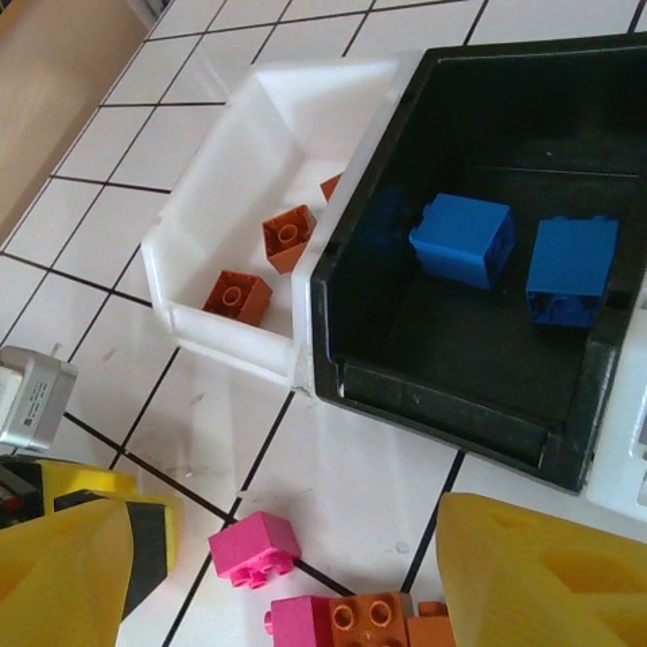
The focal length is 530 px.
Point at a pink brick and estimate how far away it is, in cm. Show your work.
Pixel: (259, 546)
Opposite edges: (216, 570), (293, 531)
Size in pixels = √((293 - 216)² + (570 - 531)²) = 86 px
True size ≈ 4.2 cm
Distance = focal length × true size / size in pixels = 530 × 4.2 / 86 = 25.9 cm
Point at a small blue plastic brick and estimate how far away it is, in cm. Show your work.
Pixel: (463, 241)
Opposite edges: (419, 226), (510, 251)
Size in pixels = √((510 - 419)² + (251 - 226)²) = 94 px
True size ≈ 4.8 cm
Distance = focal length × true size / size in pixels = 530 × 4.8 / 94 = 27.1 cm
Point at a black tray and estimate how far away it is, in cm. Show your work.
Pixel: (573, 128)
Opposite edges: (430, 434), (551, 42)
Size in pixels = √((551 - 430)² + (434 - 42)²) = 410 px
True size ≈ 18.1 cm
Distance = focal length × true size / size in pixels = 530 × 18.1 / 410 = 23.4 cm
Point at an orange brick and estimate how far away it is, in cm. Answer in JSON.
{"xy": [367, 620], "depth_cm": 21.9}
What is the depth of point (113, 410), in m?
0.372
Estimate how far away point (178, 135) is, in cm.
49.4
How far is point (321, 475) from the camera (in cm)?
27.9
